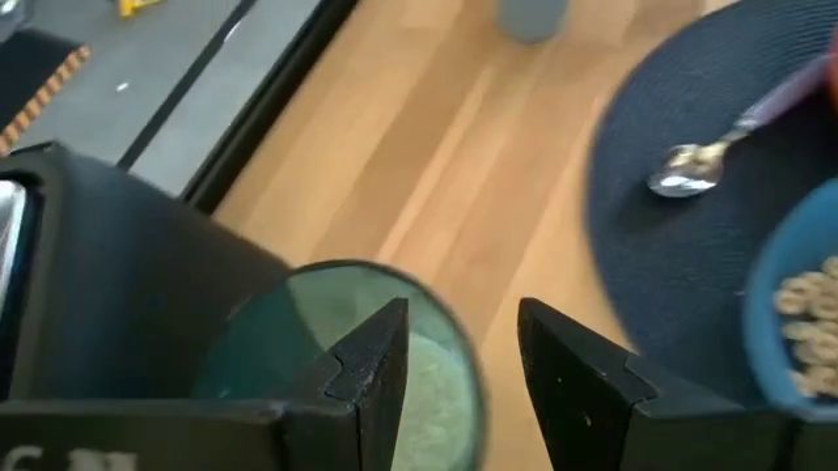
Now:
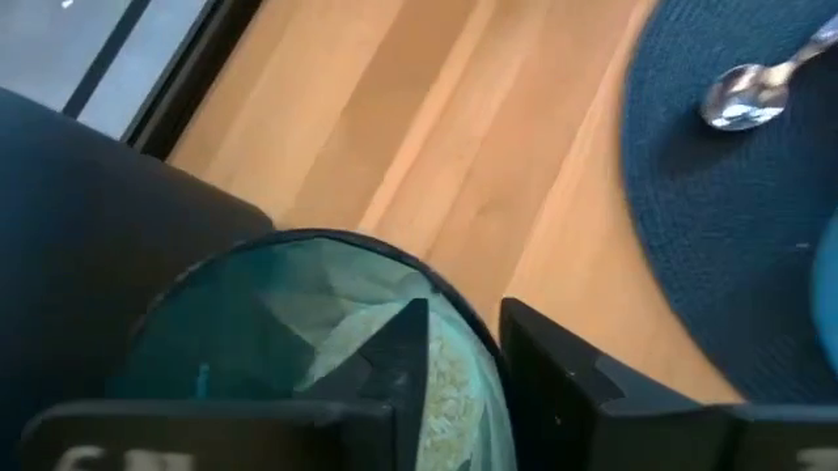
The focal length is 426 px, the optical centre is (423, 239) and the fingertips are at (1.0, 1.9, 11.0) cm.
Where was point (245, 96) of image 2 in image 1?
[277, 168]
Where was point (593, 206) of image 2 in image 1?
[564, 260]
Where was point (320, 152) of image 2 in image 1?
[335, 215]
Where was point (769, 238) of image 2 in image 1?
[713, 287]
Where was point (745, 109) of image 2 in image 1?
[685, 180]
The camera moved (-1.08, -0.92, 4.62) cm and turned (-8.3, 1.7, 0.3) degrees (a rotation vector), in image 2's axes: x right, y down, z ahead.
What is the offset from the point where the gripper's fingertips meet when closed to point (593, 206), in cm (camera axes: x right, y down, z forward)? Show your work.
Same point in image 1: (564, 260)
Lens distortion: small
With the camera's turn undone = (564, 260) rotated by (8.3, -1.7, -0.3) degrees = (550, 198)
Parallax in x = 550 - 593 = -43 px
Pixels from centre = 550 - 423 = 127 px
Depth = (focal length · move right - pixels from centre · move ahead) / parallax = (426 · (-1.08) - 127 · 4.62) / (-43) = (-460.08 - 586.74) / (-43) = -1046.82 / (-43) = 24.3 cm
Right of the camera = (x - centre x) · depth / focal length = (593 - 423) · 24.3 / 426 = 9.7 cm
Down from the camera = (y - centre y) · depth / focal length = (206 - 239) · 24.3 / 426 = -1.9 cm
From the fingertips = (right, down, depth) - fingertips = (9.7, -1.9, 24.3) - (1.0, 1.9, 11.0) = (8.7, -3.8, 13.3) cm
Between the fingers? no
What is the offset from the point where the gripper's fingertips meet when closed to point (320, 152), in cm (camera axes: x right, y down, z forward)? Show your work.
Same point in image 1: (335, 215)
Lens distortion: small
With the camera's turn undone = (335, 215) rotated by (8.3, -1.7, -0.3) degrees = (320, 152)
Parallax in x = 320 - 320 = 0 px, too small to triangulate
Depth ≈ 27.2 cm
Right of the camera = (x - centre x) · depth / focal length = (320 - 423) · 27.2 / 426 = -6.6 cm
Down from the camera = (y - centre y) · depth / focal length = (152 - 239) · 27.2 / 426 = -5.6 cm
From the fingertips = (right, down, depth) - fingertips = (-6.6, -5.6, 27.2) - (1.0, 1.9, 11.0) = (-7.6, -7.5, 16.2) cm
Between the fingers? no
